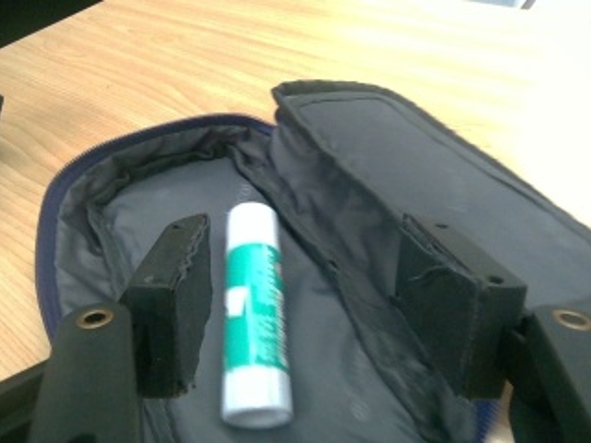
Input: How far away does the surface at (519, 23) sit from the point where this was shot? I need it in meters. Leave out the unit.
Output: 0.374
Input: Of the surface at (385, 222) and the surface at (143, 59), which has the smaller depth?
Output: surface at (385, 222)
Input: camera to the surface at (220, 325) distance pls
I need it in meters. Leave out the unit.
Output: 0.178
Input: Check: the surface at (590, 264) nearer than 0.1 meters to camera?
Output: no
